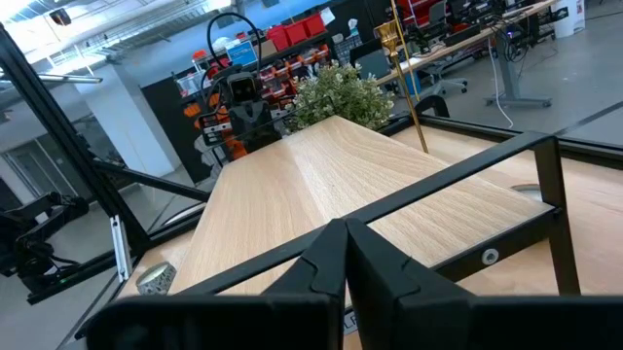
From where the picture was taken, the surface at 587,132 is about 6.1 feet away.
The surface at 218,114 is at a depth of 1.8 feet.
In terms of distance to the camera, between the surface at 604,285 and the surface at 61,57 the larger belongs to the surface at 61,57.
